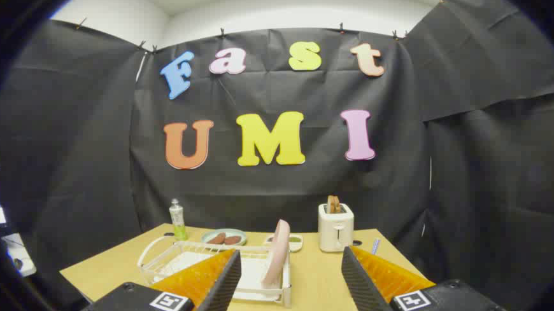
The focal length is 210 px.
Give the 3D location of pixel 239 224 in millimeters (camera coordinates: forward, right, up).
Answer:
(1011, -204, -409)

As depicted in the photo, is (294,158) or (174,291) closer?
(174,291)

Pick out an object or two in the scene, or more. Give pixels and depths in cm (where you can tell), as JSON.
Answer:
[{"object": "pink plate", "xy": [277, 253]}, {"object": "dish rack", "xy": [178, 258], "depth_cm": 55.5}]

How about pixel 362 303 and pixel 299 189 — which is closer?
pixel 362 303

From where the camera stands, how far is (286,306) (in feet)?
1.078

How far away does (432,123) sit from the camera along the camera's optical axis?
0.858 meters

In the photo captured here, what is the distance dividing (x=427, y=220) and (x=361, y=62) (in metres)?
1.108

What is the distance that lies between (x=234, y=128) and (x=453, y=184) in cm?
114.9

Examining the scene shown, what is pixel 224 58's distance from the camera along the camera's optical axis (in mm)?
1093

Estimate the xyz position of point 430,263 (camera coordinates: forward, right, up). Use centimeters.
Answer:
(71.9, 82.6, -66.0)

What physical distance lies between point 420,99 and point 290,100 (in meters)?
0.763

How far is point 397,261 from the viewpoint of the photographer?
47.1cm

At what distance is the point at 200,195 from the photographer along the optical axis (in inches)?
41.02

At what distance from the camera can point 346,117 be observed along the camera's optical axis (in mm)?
1005

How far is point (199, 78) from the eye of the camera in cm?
109.7

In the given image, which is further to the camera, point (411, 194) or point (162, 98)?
point (162, 98)

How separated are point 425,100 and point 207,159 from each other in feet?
4.157

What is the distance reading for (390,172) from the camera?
958 mm
